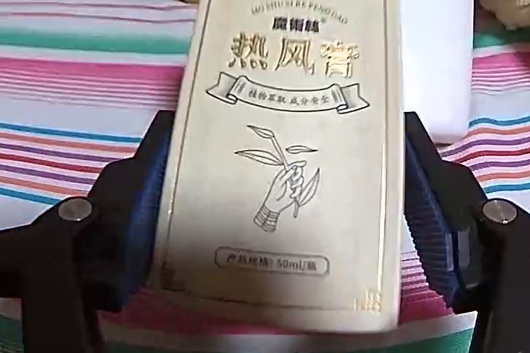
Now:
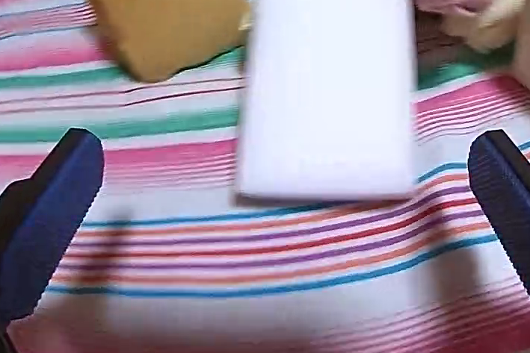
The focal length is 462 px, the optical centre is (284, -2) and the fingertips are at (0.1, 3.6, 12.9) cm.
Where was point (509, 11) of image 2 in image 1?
out of view
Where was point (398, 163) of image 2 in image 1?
[457, 109]
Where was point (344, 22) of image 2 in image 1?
out of view
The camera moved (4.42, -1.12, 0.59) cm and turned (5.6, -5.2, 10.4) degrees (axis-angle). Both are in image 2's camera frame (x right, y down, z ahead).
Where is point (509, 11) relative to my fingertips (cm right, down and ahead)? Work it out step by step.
Match in image 1: out of view, so can't triangulate
Estimated depth ~ 16.7 cm
Right of the camera ~ 8.9 cm
Down from the camera ~ 0.5 cm
From the fingertips = (right, down, depth) - fingertips = (8.9, 0.5, 16.7) - (0.1, 3.6, 12.9) = (8.8, -3.1, 3.8) cm
Between the fingers? no
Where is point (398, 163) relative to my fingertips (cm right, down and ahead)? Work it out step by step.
Match in image 1: (457, 109)
Lens distortion: noticeable, but triangulation still works here
Corrected for the turn = (457, 109) rotated by (-5.6, 5.2, -10.4) degrees = (535, 124)
Disparity in x = 535 - 398 = 137 px
Pixels from centre = 535 - 284 = 251 px
Depth = (focal length * move right - pixels from centre * move ahead) / disparity = (462 * 4.42 - 251 * 0.59) / 137 = (2042.04 - 148.09) / 137 = 1893.95 / 137 = 13.8 cm
Right of the camera ~ 3.7 cm
Down from the camera ~ 5.3 cm
From the fingertips = (right, down, depth) - fingertips = (3.7, 5.3, 13.8) - (0.1, 3.6, 12.9) = (3.6, 1.7, 0.9) cm
Between the fingers? no
